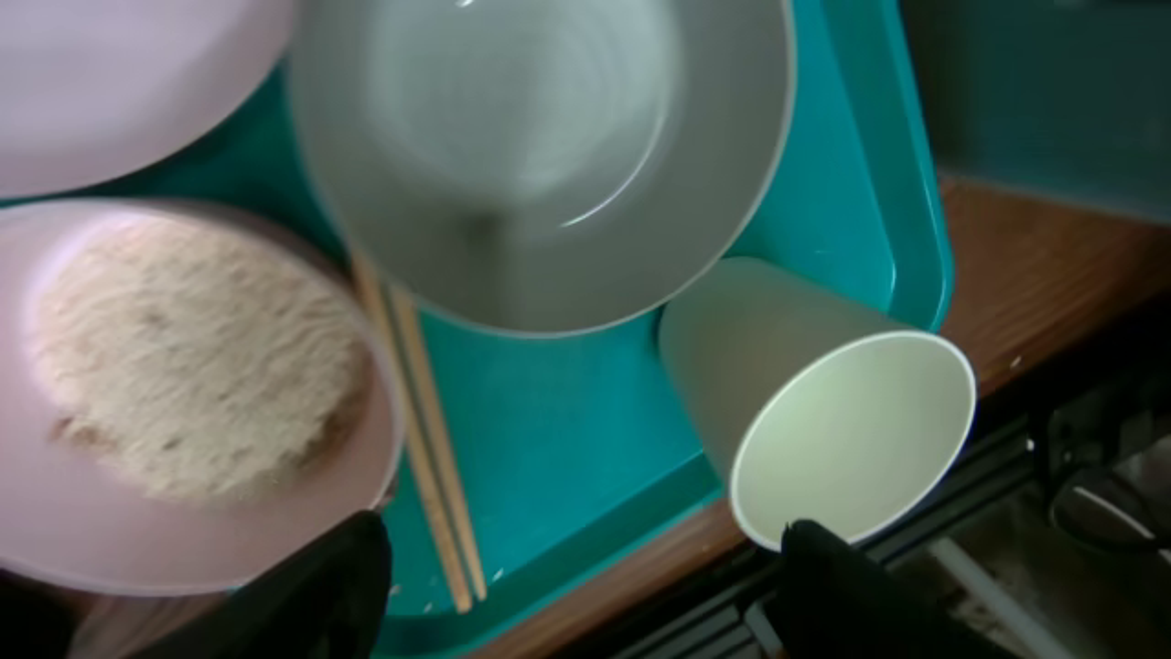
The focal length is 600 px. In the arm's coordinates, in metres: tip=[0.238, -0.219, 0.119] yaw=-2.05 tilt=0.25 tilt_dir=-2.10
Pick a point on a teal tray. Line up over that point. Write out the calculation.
Teal tray: pixel (582, 465)
Spot straight below the gripper: (515, 330)
Gap right in the image ≈ 0.031 m
Gap up in the image ≈ -0.093 m
Image right, in the arm's axes = (cos(yaw), sin(yaw)) = (cos(-2.05), sin(-2.05)) = (-0.461, -0.887)
Image up, in the arm's axes = (-sin(yaw), cos(yaw)) = (0.887, -0.461)
Move = gap right × image right + gap up × image up = 0.031 × (-0.461, -0.887) + (-0.093) × (0.887, -0.461) = (-0.097, 0.015) m
Goal = tip + move = (0.238, -0.219) + (-0.097, 0.015) = (0.141, -0.204) m
Distance to move = √((-0.097)² + 0.015²) = 0.098 m
Lined up to begin with (within 0.02 m)? 0.098 ≥ 0.02, so no
